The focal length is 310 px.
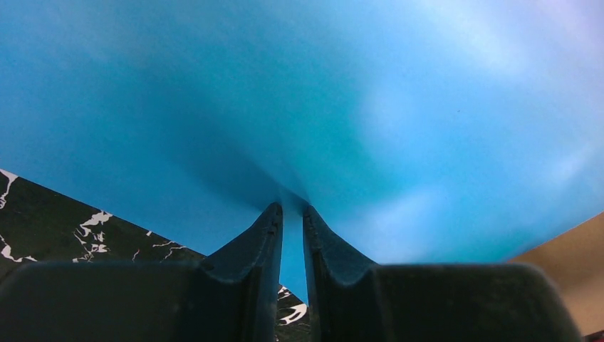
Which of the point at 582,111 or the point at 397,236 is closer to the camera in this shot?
the point at 582,111

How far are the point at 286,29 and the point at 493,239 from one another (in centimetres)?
14.9

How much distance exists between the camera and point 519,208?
15.1cm

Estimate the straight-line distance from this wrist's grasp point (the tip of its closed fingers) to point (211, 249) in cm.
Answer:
5.0

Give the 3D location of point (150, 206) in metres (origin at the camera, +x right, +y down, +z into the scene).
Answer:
(-0.069, 0.016, 0.145)

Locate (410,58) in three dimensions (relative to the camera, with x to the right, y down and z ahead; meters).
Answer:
(0.040, -0.041, 0.108)

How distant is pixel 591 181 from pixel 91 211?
0.240 m

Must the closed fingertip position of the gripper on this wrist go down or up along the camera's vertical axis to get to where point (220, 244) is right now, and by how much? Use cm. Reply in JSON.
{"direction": "down", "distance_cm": 1.9}

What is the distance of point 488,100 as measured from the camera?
11.8 centimetres

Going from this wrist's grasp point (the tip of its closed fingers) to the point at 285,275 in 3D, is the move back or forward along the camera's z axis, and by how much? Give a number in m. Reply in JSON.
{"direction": "forward", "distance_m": 0.026}

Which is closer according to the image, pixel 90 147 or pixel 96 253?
pixel 90 147

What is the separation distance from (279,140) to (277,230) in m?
0.036

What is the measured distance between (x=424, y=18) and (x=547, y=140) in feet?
0.263

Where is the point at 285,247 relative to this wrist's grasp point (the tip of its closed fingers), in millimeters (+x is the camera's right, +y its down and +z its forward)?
(-3, 21, 14)

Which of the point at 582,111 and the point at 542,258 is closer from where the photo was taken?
the point at 582,111

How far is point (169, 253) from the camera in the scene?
0.165m

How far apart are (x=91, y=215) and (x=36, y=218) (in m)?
0.028

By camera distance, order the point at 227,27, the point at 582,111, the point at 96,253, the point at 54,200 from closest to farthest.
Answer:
the point at 227,27
the point at 582,111
the point at 54,200
the point at 96,253

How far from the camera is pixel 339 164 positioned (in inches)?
5.26

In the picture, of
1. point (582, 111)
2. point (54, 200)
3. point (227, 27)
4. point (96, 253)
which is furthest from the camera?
point (96, 253)

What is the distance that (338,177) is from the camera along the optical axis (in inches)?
5.41

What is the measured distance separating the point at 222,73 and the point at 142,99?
33 mm

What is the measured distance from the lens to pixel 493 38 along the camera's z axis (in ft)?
0.344

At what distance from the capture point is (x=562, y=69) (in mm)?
112

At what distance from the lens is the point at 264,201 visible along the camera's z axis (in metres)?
0.144

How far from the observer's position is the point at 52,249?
0.532 feet

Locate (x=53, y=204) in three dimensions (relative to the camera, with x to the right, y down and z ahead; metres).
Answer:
(-0.116, 0.015, 0.145)
